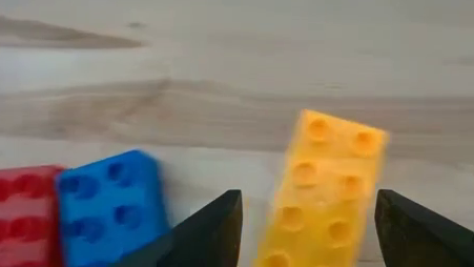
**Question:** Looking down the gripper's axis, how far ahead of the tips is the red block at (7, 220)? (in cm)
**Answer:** 1.0 centimetres

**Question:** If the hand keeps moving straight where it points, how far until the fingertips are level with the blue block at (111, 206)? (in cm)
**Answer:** 1.1 centimetres

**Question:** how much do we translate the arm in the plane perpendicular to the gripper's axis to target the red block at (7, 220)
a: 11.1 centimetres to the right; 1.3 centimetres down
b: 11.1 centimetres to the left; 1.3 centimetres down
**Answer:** b: 11.1 centimetres to the left; 1.3 centimetres down

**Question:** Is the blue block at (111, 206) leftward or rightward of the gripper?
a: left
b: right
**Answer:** a: left

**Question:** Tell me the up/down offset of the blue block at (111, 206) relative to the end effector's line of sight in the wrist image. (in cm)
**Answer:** 0.7 centimetres down

